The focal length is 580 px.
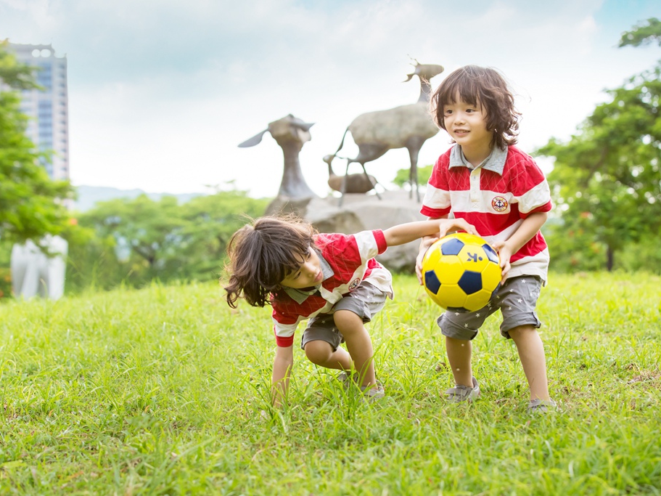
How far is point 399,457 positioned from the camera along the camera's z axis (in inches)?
69.7

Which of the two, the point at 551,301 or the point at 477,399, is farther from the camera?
the point at 551,301

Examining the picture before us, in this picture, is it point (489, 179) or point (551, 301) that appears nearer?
point (489, 179)

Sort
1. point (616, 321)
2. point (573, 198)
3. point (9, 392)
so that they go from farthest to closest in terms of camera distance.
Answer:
point (573, 198)
point (616, 321)
point (9, 392)

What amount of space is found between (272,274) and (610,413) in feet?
4.29

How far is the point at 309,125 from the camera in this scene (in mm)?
8246

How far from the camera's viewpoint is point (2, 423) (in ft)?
7.50

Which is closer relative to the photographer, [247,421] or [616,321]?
[247,421]

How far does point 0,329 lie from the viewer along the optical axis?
3.89 metres

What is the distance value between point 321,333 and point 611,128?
10338 mm

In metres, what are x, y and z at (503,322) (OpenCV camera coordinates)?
(0.66, 0.28, 2.20)

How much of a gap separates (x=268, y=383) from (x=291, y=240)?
2.37ft

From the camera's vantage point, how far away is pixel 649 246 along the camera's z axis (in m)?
14.0

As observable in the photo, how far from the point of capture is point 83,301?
4.85m

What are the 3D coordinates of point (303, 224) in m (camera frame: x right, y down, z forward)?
(-0.11, -0.10, 2.30)

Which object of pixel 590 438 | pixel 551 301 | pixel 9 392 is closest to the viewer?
pixel 590 438

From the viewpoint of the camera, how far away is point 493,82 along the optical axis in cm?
219

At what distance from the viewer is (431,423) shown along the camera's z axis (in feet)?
6.79

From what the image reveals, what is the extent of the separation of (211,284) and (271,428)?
4.34 metres

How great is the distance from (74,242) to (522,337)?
14.2 m

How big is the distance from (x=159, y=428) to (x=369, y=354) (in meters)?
0.85

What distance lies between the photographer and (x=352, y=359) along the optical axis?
7.67 ft

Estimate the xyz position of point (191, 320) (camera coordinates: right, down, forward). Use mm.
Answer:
(-944, 491, 3891)
